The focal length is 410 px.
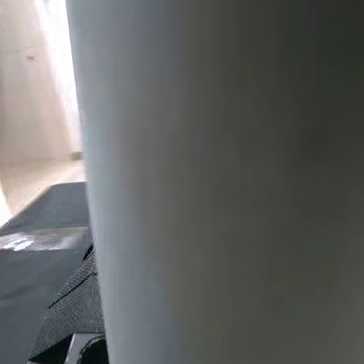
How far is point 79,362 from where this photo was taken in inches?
2.53

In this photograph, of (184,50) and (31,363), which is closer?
(184,50)

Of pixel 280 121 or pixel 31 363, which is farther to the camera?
pixel 31 363

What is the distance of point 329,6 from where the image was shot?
0.125 ft

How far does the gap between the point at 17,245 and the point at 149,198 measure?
49.5cm

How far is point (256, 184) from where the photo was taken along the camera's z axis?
0.150 feet

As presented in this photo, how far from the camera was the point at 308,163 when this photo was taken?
0.143 ft

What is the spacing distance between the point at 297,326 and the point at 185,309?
1.5 centimetres

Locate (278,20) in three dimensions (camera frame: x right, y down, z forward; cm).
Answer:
(1.0, -1.6, 3.9)

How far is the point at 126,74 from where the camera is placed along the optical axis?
0.047m

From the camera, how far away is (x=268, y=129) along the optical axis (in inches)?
1.70

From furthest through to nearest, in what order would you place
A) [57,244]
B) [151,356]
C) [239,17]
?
1. [57,244]
2. [151,356]
3. [239,17]

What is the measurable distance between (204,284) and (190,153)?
1.8 cm

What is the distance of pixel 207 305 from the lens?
0.176 ft

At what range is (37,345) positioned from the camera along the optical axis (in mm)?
68

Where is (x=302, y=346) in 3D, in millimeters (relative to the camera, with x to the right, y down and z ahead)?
(16, 22, 54)

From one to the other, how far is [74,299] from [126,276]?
2.1cm
